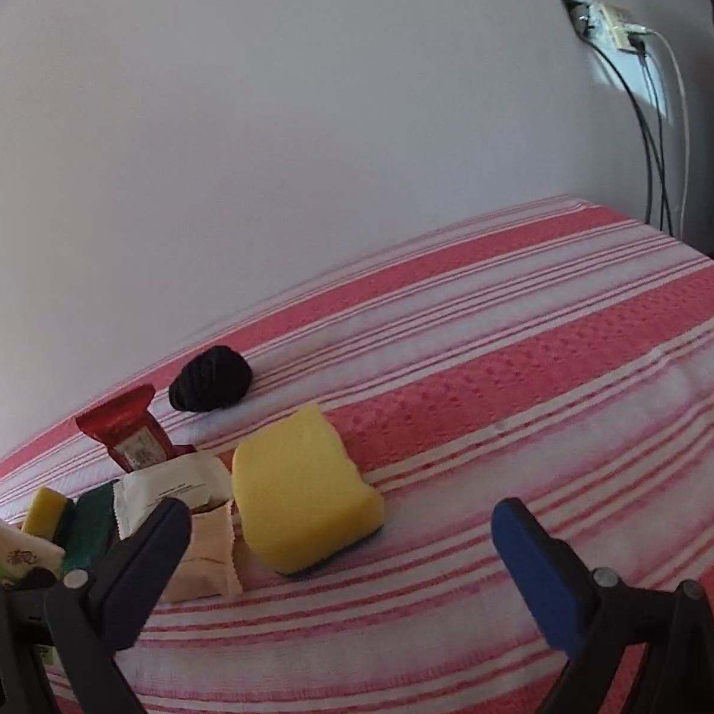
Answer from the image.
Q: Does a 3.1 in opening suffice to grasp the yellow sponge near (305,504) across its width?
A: yes
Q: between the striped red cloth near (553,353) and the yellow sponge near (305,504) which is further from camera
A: the striped red cloth
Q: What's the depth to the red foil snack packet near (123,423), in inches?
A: around 7.4 in
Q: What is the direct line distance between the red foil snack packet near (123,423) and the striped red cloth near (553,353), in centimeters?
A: around 25.7 cm
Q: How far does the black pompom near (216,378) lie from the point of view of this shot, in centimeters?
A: around 24.6 cm
